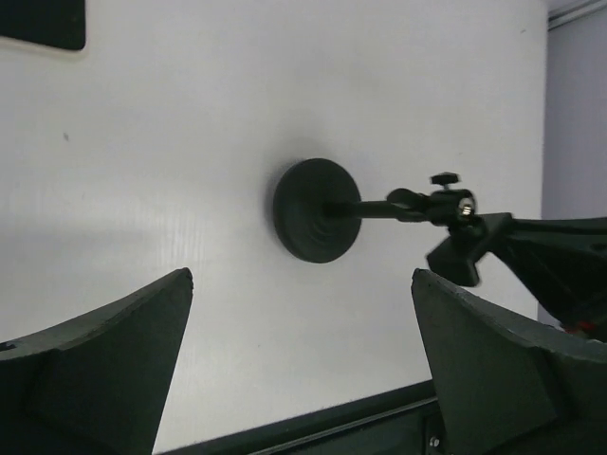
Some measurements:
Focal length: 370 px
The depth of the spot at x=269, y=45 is 39 centimeters.
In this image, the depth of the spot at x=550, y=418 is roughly 6 centimeters.
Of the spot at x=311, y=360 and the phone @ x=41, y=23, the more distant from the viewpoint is the spot at x=311, y=360.
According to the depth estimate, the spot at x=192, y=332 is 35 centimeters from the camera.
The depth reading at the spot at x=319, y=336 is 43 centimeters.
